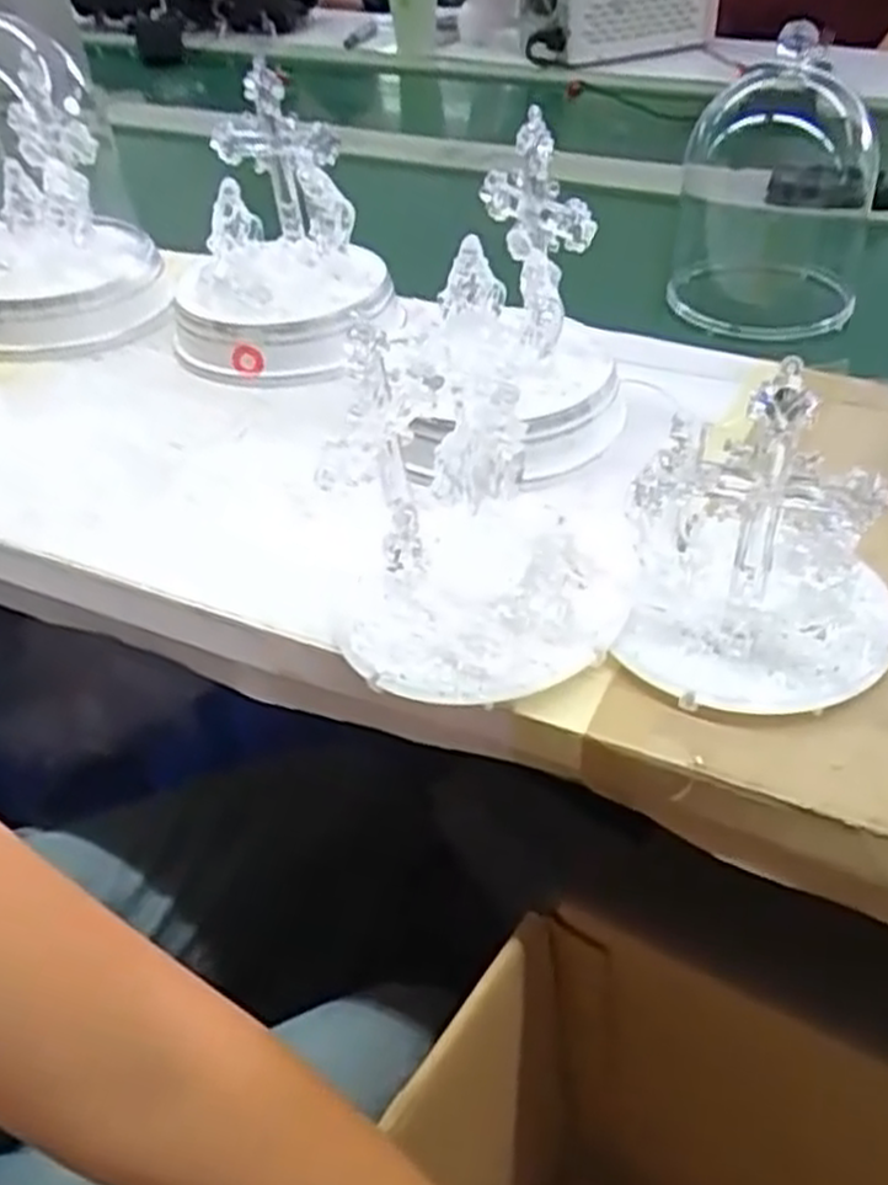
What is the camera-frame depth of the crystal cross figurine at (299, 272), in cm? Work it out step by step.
Opposite edges: (263, 60), (191, 370)
Real size across the view: about 20.1 cm
Size in the image = sqrt((263 - 191)^2 + (370 - 60)^2) = 318 px
Focal length: about 940 px
Distance from the camera = focal length * real size / size in the image = 940 * 20.1 / 318 = 59.4 cm
